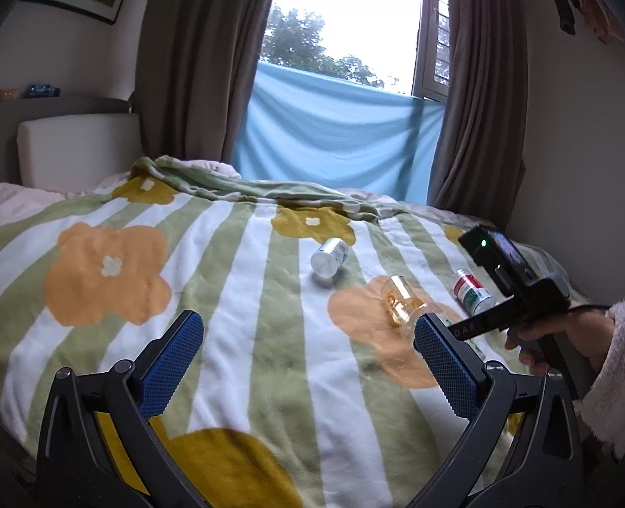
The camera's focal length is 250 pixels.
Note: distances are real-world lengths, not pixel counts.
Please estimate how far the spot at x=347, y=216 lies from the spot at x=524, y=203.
1215 mm
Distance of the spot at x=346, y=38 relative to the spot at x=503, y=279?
1433 mm
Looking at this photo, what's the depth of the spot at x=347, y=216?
811 mm
